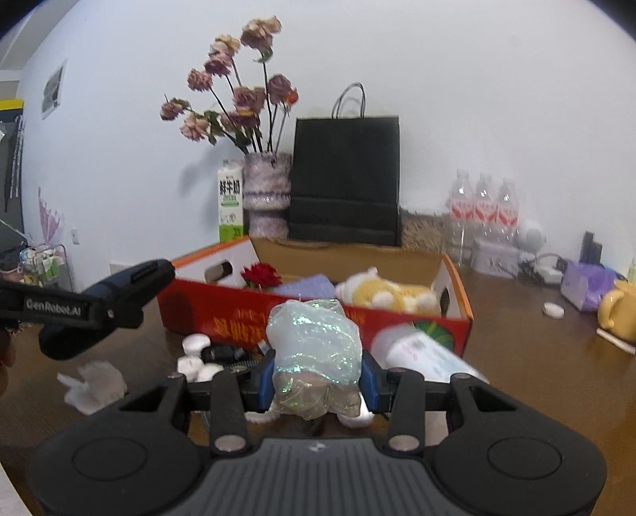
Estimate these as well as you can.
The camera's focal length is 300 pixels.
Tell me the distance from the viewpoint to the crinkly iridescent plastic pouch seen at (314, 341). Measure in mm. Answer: ~131 mm.
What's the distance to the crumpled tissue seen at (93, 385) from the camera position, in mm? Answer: ~172 mm.
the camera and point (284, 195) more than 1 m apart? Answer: No.
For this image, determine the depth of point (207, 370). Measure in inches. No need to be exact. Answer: ~9 in.
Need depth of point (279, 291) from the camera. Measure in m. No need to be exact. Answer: ~0.44 m.
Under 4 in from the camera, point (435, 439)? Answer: No.
